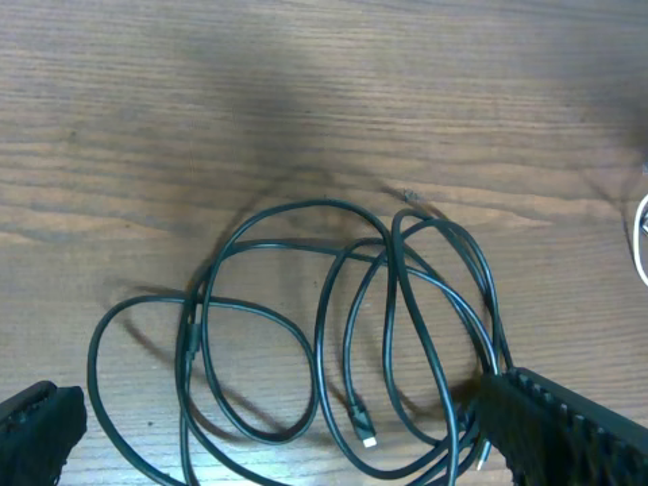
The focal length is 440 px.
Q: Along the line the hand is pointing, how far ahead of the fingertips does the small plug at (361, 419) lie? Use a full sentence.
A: Ignoring sideways offset, the small plug at (361, 419) is ahead of the fingertips along the tool axis by 5.2in.
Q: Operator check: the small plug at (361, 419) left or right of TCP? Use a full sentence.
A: Compared with the jaws, the small plug at (361, 419) is off to the right.
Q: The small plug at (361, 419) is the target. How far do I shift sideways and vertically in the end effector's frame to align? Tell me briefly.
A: Move the gripper 2.1in to the right and 6.0in down.
